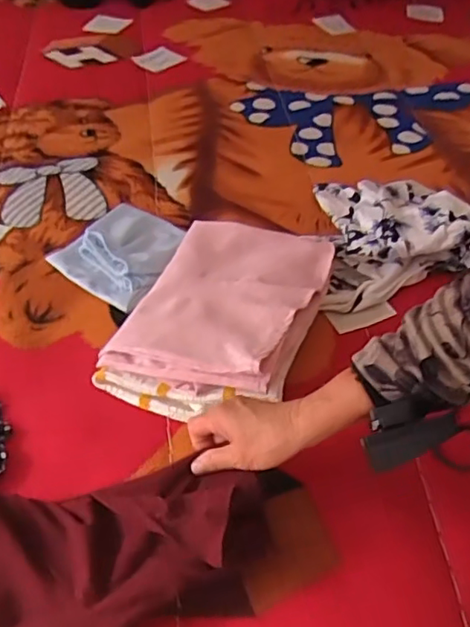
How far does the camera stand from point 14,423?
0.580 metres

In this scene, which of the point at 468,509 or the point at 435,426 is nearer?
the point at 435,426

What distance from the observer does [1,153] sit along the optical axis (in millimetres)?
923

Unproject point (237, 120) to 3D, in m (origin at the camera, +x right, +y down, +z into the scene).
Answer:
(0.009, -0.319, 1.000)

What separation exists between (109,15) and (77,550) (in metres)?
1.108

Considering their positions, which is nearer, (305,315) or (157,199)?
(305,315)

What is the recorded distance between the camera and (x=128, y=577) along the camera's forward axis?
1.490 feet

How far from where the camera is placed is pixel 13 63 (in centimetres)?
108.9

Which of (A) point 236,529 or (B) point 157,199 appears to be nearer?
(A) point 236,529

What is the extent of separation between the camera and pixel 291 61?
45.24 inches

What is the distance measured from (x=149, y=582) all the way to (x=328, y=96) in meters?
0.886

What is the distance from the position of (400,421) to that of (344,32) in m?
1.084

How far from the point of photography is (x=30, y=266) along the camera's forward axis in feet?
2.447

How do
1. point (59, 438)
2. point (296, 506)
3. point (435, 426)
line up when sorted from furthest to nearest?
point (59, 438), point (296, 506), point (435, 426)

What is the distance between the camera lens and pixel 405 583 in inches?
18.34

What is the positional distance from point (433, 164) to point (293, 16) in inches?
23.87

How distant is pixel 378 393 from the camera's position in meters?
0.421

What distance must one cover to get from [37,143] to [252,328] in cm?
54.2

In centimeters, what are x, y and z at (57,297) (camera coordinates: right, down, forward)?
(-20.5, -1.6, 70.4)

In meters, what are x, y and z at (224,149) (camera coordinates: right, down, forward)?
(-0.013, -0.249, 0.920)

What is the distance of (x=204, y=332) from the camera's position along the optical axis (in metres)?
0.592

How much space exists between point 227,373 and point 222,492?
12.0 cm

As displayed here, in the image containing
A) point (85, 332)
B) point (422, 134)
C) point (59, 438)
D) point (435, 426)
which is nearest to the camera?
point (435, 426)
